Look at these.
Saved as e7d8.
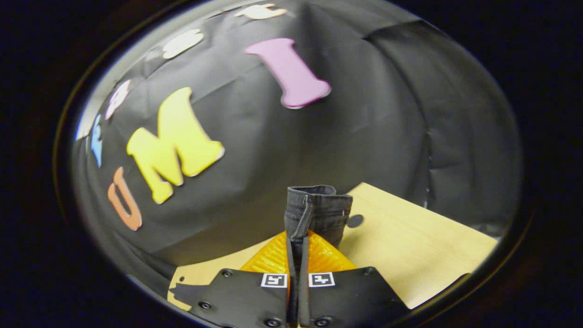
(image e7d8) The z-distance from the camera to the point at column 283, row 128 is 40 cm.
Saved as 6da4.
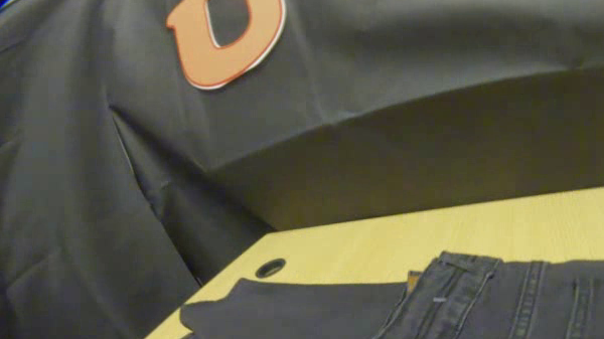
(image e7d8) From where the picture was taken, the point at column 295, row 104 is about 38 cm away.
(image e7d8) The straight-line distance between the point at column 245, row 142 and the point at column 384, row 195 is 44 cm.
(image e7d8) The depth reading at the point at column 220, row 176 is 39 cm.
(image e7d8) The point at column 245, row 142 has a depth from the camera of 38 cm.
